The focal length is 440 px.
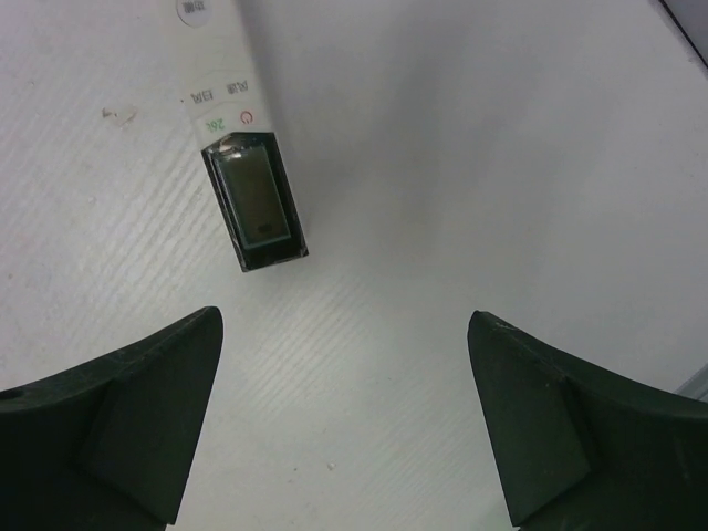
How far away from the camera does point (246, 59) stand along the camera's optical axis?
0.17 metres

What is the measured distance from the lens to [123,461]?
0.08 m

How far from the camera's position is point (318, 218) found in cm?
20.1

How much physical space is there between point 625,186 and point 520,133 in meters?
0.06

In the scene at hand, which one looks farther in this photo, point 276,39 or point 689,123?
point 689,123

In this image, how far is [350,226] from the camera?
0.667ft

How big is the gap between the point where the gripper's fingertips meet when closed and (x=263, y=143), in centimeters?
7.2

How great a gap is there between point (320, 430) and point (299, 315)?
0.07 metres

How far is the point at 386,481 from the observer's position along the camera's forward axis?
0.826 feet

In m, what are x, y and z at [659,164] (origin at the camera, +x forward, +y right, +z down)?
(0.210, 0.150, -0.049)

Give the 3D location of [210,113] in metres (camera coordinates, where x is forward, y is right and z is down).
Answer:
(0.164, -0.053, -0.057)

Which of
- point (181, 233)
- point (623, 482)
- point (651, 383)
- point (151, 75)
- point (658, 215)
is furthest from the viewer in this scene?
point (651, 383)

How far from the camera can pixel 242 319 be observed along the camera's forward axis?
0.21 m

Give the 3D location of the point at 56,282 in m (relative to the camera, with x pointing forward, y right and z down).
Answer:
(0.197, -0.135, 0.009)

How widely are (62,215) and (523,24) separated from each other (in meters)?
0.22

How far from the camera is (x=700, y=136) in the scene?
0.681 feet

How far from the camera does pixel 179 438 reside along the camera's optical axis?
0.367 ft

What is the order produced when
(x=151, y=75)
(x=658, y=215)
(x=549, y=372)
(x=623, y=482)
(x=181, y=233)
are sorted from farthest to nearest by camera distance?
(x=658, y=215) → (x=181, y=233) → (x=151, y=75) → (x=549, y=372) → (x=623, y=482)

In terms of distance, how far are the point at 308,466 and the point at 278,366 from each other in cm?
6.6

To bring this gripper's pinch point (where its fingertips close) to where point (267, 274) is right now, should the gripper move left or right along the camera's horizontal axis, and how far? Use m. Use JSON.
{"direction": "left", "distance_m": 0.037}

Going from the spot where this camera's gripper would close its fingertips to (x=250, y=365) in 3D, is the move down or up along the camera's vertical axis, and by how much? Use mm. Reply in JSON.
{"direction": "down", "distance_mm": 33}

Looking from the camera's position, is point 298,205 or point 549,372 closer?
point 549,372

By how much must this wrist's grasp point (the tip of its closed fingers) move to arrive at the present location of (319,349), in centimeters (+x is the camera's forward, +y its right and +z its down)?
(7.2, -1.4, 2.4)

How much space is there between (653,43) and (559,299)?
125 mm

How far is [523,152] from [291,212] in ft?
0.37

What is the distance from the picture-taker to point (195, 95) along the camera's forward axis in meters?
0.16

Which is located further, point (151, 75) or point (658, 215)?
point (658, 215)
